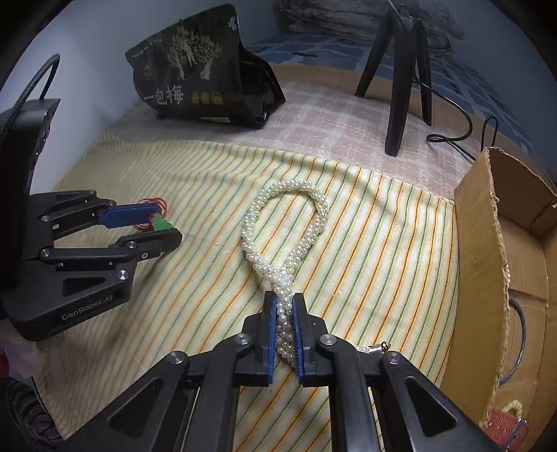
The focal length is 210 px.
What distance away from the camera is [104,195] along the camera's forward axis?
207mm

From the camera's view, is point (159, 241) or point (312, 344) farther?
point (159, 241)

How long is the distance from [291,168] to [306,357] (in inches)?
5.81

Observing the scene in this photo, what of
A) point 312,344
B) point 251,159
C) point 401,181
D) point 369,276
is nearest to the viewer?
point 312,344

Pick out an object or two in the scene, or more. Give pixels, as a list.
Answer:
- twisted white pearl necklace (285, 222)
- open cardboard box (504, 250)

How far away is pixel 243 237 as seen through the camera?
0.494ft

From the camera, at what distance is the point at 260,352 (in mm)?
73

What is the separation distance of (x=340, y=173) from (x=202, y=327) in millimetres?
154

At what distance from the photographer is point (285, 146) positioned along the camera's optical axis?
19.3cm

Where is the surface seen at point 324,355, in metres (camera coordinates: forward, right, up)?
(0.072, 0.017, -0.043)

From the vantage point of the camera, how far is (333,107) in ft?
0.73

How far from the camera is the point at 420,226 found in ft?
0.45

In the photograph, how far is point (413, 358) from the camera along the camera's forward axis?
0.10 metres

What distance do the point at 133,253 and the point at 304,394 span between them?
0.13 meters

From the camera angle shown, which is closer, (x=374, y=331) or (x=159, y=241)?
(x=374, y=331)

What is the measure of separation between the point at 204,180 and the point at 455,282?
22.5cm

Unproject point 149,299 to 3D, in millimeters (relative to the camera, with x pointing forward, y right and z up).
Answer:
(141, -102, -45)

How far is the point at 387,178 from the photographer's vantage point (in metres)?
0.16
